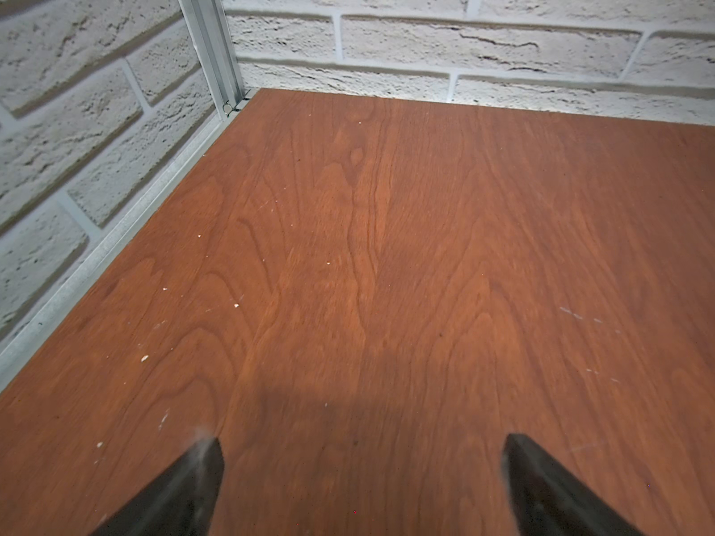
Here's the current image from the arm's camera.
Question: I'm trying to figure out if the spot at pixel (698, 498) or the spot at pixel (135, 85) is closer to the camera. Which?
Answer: The spot at pixel (698, 498).

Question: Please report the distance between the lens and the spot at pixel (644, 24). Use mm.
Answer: 302 mm.

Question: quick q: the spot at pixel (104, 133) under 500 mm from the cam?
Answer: Yes.

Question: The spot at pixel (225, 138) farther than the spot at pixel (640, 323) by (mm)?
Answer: 141 mm.

